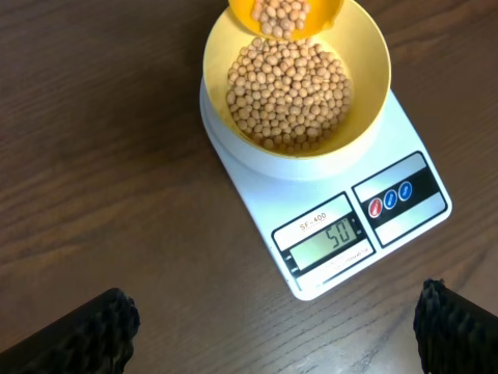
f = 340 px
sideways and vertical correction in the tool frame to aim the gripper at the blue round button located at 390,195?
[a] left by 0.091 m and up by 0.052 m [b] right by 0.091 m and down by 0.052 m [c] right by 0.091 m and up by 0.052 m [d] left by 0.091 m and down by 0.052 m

b

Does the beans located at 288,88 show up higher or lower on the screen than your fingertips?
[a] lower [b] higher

b

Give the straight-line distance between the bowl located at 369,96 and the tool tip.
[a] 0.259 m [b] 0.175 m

b

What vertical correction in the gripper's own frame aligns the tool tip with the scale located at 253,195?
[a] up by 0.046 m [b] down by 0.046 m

b

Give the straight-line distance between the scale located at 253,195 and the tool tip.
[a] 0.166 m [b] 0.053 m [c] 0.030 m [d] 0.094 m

a

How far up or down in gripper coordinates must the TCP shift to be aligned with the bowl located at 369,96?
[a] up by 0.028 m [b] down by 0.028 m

a

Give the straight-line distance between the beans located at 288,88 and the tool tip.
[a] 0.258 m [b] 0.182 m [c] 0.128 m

b

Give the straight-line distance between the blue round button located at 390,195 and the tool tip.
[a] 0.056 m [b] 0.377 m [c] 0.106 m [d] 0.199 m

d

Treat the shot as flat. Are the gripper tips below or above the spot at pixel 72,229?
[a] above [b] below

b

